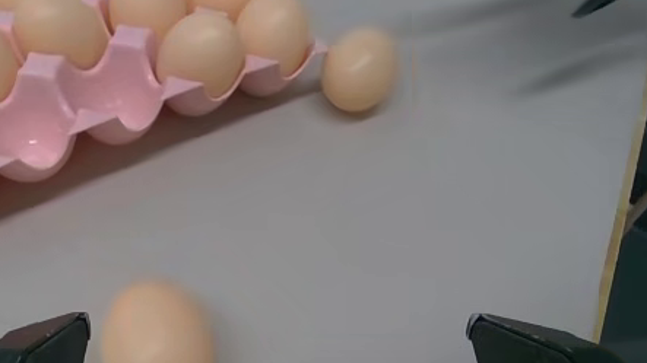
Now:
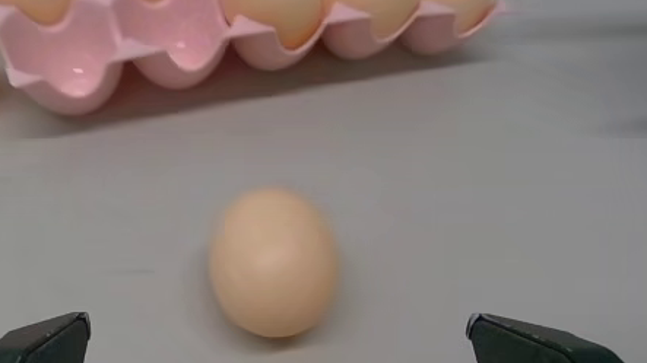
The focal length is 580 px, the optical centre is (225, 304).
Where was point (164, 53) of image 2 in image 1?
[18, 160]
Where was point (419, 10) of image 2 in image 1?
[246, 68]
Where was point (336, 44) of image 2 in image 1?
[177, 106]
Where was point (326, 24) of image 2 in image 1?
[163, 100]
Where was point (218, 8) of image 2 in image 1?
[61, 96]
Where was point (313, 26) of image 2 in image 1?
[153, 104]
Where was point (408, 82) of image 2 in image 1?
[251, 128]
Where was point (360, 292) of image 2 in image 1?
[240, 348]
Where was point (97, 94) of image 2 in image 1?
out of view
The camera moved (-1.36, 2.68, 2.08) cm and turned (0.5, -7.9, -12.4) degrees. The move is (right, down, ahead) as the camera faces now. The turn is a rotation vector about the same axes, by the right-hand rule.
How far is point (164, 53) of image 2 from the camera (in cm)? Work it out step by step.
Same point in image 1: (18, 160)
Lens distortion: small
With the camera's turn undone = (18, 160) rotated by (-0.5, 7.9, 12.4) degrees = (138, 139)
Shift in y = 139 − 53 = 86 px
Pixels from centre = 139 − 304 = -165 px
Depth = (focal length × move down − pixels from centre × move ahead) / shift = (580 × 2.68 − (-165) × 2.08) / 86 = (1554.4 − (-343.2)) / 86 = 1897.6 / 86 = 22.1 cm
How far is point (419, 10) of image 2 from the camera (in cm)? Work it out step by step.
Same point in image 1: (246, 68)
Lens distortion: small
With the camera's turn undone = (246, 68) rotated by (-0.5, 7.9, 12.4) degrees = (377, 88)
Shift in y = 88 − 10 = 78 px
Pixels from centre = 88 − 304 = -216 px
Depth = (focal length × move down − pixels from centre × move ahead) / shift = (580 × 2.68 − (-216) × 2.08) / 78 = (1554.4 − (-449.28)) / 78 = 2003.68 / 78 = 25.7 cm
